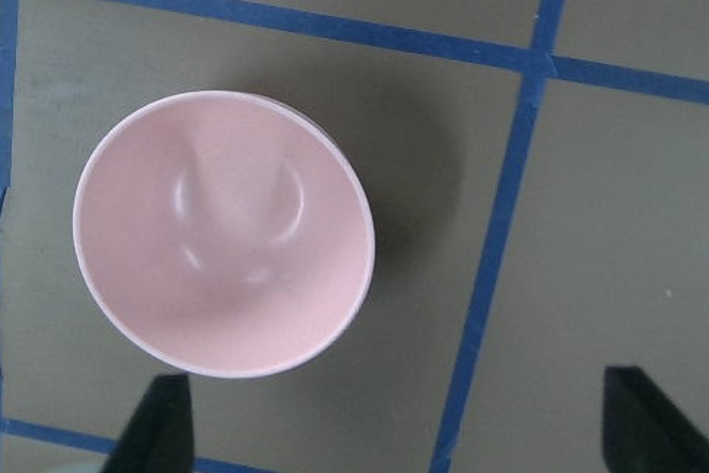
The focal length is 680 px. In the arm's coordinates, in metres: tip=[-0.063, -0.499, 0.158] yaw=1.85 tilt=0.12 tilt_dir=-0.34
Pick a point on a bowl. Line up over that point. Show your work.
Bowl: at (225, 238)
Going straight down, the gripper lands at: (393, 202)
Gap right in the image ≈ -0.078 m
Gap up in the image ≈ -0.016 m
Image right, in the arm's axes = (cos(yaw), sin(yaw)) = (cos(1.85), sin(1.85)) = (-0.276, 0.961)
Image up, in the arm's axes = (-sin(yaw), cos(yaw)) = (-0.961, -0.276)
Move = gap right × image right + gap up × image up = -0.078 × (-0.276, 0.961) + (-0.016) × (-0.961, -0.276) = (0.037, -0.071) m
New position = tip + move = (-0.063, -0.499) + (0.037, -0.071) = (-0.026, -0.570) m
Distance to move = √(0.037² + (-0.071)²) = 0.080 m
Lined up to begin with (within 0.02 m)? 0.080 ≥ 0.02, so no
